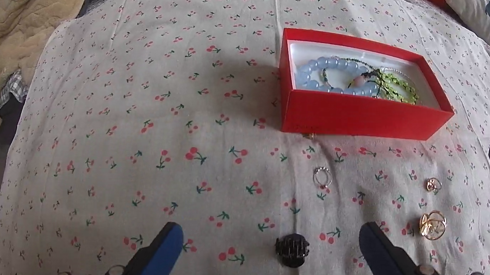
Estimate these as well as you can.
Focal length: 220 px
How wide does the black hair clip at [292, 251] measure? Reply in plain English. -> Roughly 24 mm.
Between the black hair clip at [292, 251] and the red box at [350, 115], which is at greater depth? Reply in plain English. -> It would be the red box.
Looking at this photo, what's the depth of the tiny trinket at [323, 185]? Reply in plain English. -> About 179 mm.
